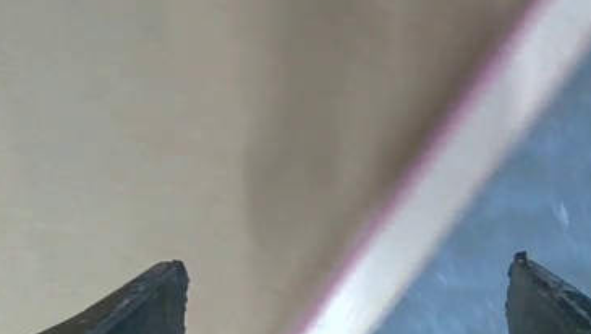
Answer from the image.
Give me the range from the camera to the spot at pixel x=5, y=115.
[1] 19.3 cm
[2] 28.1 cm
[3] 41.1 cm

1

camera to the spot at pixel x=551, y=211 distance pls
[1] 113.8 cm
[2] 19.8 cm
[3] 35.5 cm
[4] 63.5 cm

2

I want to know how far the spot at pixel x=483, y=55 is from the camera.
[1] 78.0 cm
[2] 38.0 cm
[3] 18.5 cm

3

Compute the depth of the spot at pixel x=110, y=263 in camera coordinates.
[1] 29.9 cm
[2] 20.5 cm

2

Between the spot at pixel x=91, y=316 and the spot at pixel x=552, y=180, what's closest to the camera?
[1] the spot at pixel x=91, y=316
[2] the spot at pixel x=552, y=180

1

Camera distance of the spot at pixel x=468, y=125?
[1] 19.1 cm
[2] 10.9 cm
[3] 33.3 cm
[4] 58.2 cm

1

